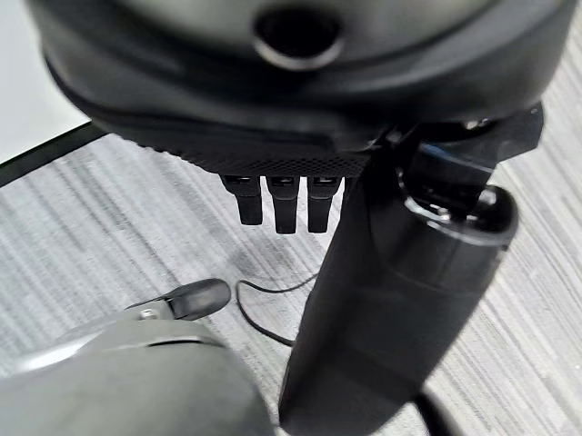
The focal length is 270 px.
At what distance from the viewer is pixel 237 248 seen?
2.011ft

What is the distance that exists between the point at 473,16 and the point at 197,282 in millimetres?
565

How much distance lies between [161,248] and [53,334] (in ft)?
0.851

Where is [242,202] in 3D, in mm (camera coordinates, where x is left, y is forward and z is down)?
(37, 163, -16)

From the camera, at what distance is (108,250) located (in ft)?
1.873

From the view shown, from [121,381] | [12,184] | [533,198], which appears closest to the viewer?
[121,381]

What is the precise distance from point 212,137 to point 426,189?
5.1 cm

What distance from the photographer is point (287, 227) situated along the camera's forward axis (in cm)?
18.1

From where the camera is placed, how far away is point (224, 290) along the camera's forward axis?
0.533 m

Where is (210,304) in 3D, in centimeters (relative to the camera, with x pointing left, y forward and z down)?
(17.5, 51.5, 14.2)

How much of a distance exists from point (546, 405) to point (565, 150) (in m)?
0.785

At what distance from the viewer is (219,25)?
2.04 inches

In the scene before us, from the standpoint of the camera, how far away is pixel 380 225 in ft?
0.214

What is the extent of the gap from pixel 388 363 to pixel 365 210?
6.0cm

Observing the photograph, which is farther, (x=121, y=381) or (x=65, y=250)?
(x=65, y=250)

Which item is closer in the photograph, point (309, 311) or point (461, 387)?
point (309, 311)

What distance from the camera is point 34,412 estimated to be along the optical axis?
12.7cm

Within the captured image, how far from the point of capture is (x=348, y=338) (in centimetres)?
9.5

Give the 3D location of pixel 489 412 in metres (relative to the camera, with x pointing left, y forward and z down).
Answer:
(-0.471, 0.698, 0.469)

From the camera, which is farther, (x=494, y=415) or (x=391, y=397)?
(x=494, y=415)

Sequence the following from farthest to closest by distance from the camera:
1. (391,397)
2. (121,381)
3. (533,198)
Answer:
1. (533,198)
2. (121,381)
3. (391,397)

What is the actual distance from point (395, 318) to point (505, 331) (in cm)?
87.1

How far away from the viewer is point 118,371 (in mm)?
162
